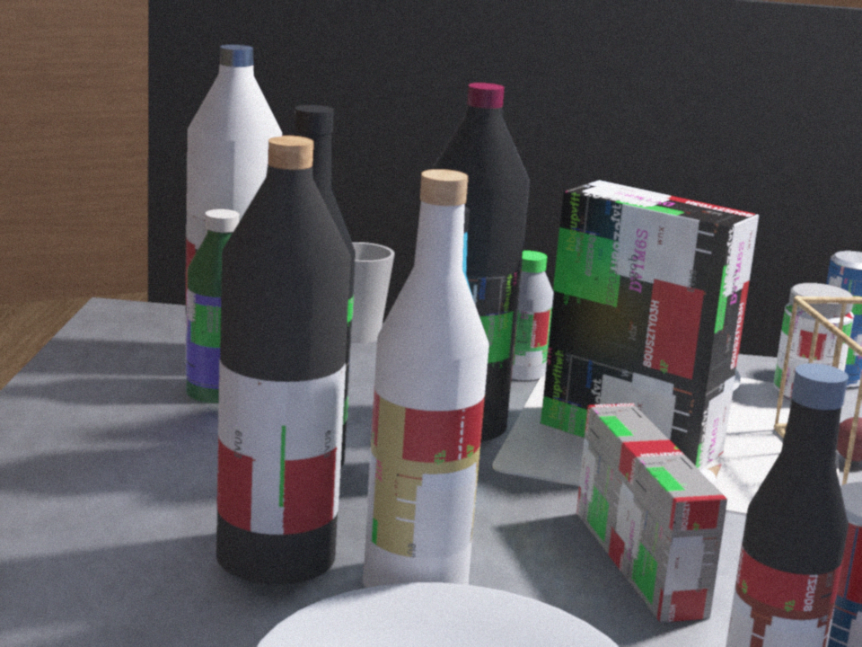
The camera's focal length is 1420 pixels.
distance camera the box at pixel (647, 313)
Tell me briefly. It's 122.1 centimetres away.
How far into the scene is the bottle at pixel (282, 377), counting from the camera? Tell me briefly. Looks like 95.9 centimetres.
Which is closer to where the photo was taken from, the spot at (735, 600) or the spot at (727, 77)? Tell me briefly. The spot at (735, 600) is closest.
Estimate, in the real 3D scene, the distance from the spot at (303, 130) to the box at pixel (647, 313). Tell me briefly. Straight line: 33.8 centimetres.
